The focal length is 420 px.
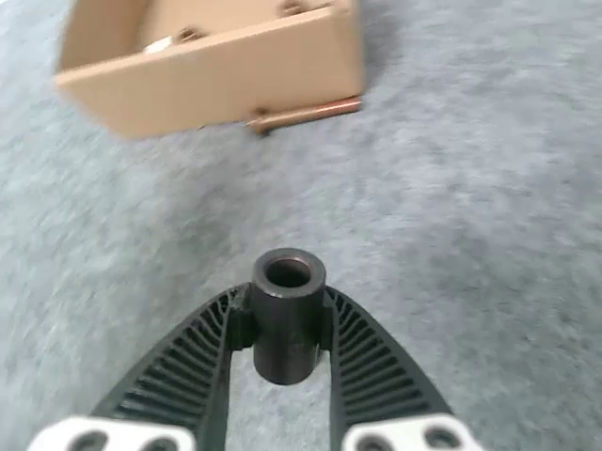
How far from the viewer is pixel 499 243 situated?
0.710 feet

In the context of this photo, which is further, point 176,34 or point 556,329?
point 176,34

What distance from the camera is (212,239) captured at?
265mm

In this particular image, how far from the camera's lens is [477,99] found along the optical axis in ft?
0.83

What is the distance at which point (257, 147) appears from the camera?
284 millimetres

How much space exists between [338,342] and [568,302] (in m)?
0.15

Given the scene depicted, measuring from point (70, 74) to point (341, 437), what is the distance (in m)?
0.28

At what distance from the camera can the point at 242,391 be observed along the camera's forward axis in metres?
0.22

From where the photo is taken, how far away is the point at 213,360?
9.6cm

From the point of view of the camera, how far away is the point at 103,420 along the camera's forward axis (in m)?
0.07

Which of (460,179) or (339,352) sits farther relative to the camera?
(460,179)

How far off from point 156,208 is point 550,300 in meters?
0.24

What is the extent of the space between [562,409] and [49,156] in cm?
37.8

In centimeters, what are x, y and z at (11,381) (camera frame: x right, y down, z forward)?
(-18.7, 9.8, 26.4)

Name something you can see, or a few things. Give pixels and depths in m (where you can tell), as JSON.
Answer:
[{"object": "black sleeve", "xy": [287, 283]}, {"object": "bolt", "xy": [306, 115], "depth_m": 0.275}]

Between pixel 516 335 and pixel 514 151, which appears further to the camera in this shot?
pixel 514 151

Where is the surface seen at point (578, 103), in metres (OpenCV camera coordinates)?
(0.147, -0.067, 0.233)

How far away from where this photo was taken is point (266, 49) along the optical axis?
24.3 centimetres
